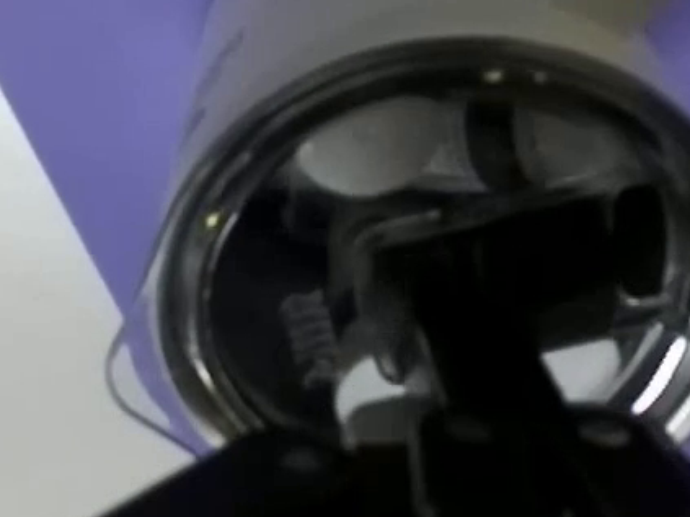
<question>Range to the spot at 454,51, in cm?</question>
<answer>15.3 centimetres</answer>
<question>depth from camera for the spot at 240,335
(in cm)</question>
<answer>17.7 centimetres</answer>
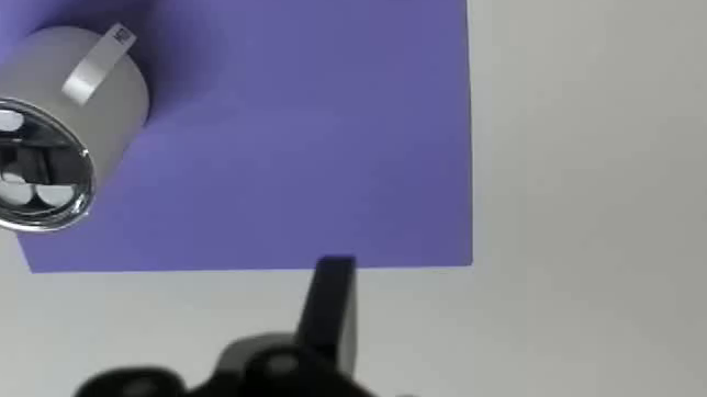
<question>Range to the spot at 408,236, in cm?</question>
<answer>57.1 centimetres</answer>
<question>depth from camera for the spot at 57,342
(in cm)</question>
<answer>66.7 centimetres</answer>
